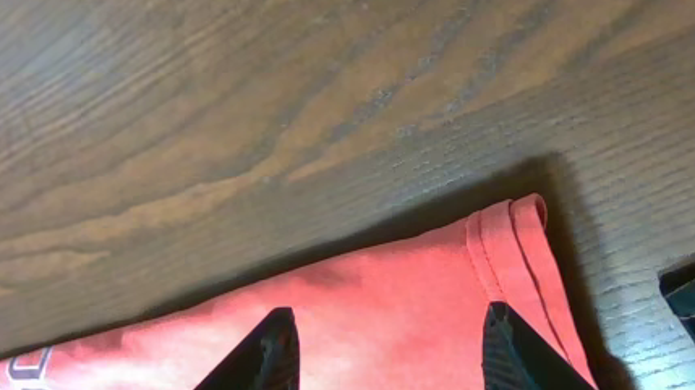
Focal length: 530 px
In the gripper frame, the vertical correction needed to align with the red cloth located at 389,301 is 80 mm down.
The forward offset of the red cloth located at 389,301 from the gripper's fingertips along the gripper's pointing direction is 107 mm.
